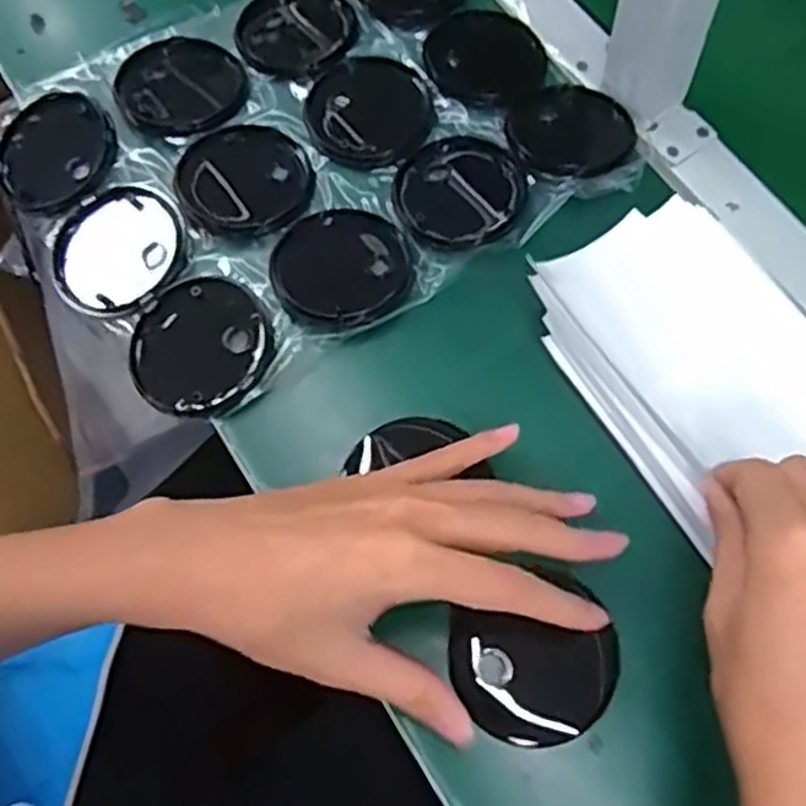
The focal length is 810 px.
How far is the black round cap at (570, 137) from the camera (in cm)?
48.5
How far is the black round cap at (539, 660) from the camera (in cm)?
37.1
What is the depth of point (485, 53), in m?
0.511
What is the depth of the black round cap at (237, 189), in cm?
47.4
